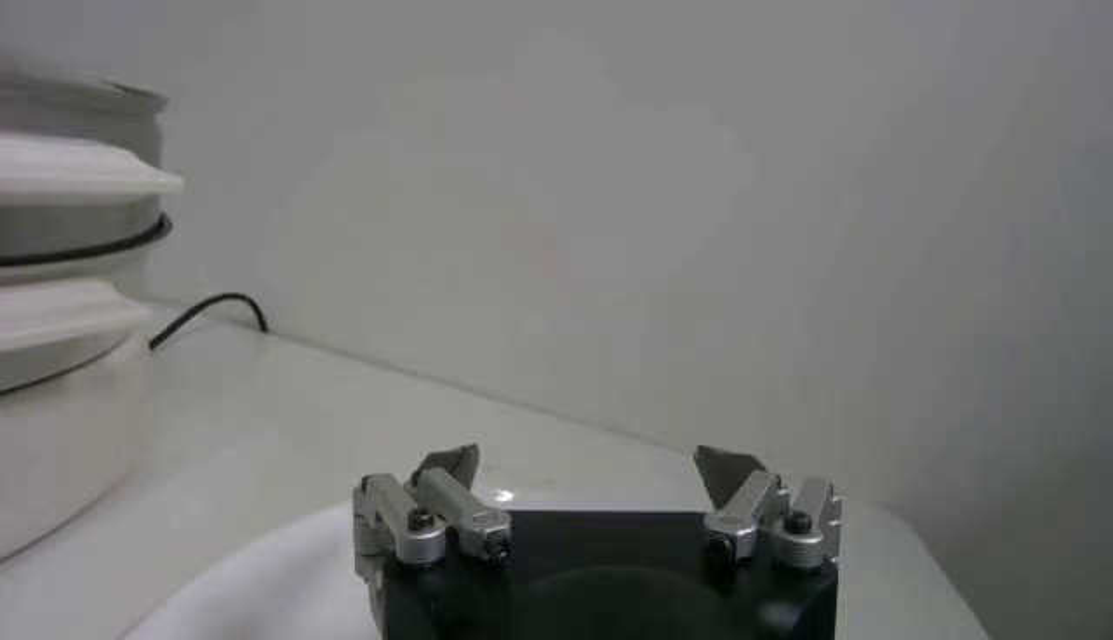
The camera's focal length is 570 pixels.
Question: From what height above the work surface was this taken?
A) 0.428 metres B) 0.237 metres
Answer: B

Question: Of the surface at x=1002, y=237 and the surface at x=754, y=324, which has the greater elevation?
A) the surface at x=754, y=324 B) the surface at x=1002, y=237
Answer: B

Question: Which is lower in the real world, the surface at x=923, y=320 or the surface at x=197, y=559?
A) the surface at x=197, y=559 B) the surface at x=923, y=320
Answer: A

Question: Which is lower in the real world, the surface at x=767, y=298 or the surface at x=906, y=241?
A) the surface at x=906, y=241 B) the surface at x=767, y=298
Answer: B

